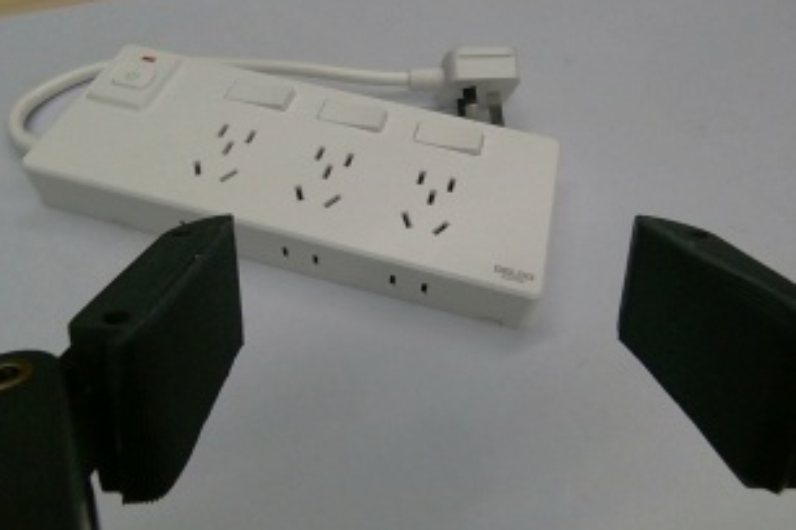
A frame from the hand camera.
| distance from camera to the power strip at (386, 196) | 22.8 centimeters |
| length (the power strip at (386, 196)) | 21.4 centimeters |
